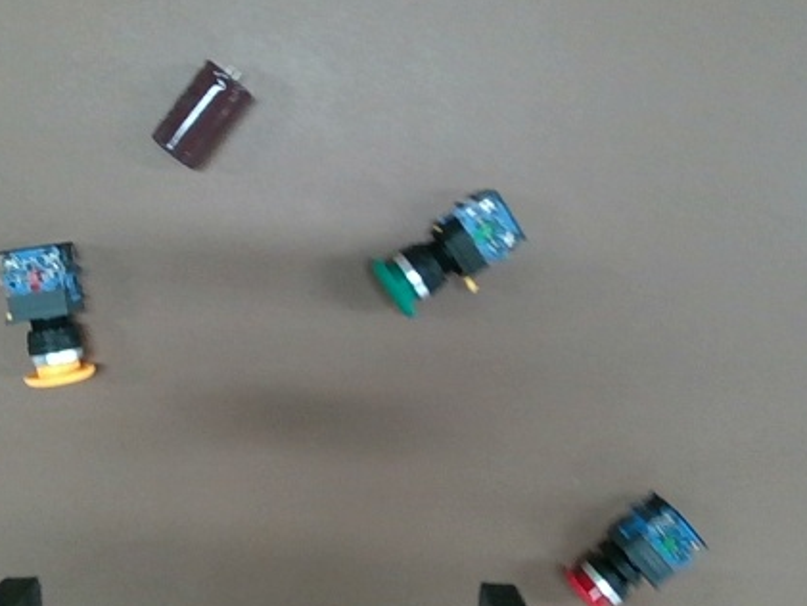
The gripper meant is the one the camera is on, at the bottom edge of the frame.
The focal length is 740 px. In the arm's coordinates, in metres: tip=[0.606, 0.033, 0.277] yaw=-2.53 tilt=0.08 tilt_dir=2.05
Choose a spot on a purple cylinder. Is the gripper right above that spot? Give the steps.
Purple cylinder: at (215, 100)
Spot straight below the gripper: (296, 340)
Error right in the image ≈ -0.039 m
Error up in the image ≈ 0.134 m
Image right, in the arm's axes = (cos(yaw), sin(yaw)) = (cos(-2.53), sin(-2.53)) = (-0.819, -0.574)
Image up, in the arm's axes = (-sin(yaw), cos(yaw)) = (0.574, -0.819)
Move = error right × image right + error up × image up = -0.039 × (-0.819, -0.574) + 0.134 × (0.574, -0.819) = (0.109, -0.087) m
Goal = tip + move = (0.606, 0.033) + (0.109, -0.087) = (0.715, -0.054) m
Length of the move = √(0.109² + (-0.087)²) = 0.139 m
Lined up (within 0.02 m)? 0.139 ≥ 0.02, so no
